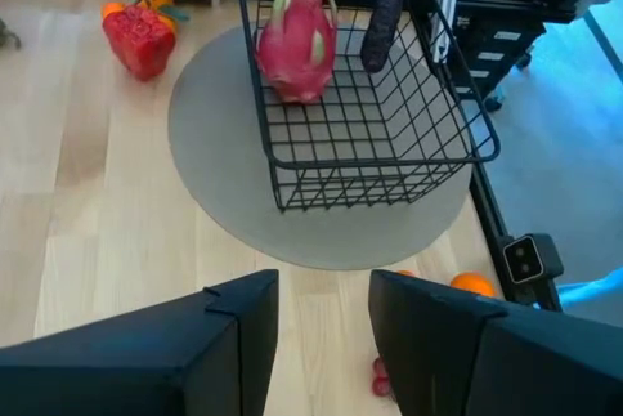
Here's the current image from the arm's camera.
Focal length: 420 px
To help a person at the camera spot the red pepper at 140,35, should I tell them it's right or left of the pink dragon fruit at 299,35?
left
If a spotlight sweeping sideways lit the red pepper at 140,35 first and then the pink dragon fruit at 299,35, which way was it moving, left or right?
right
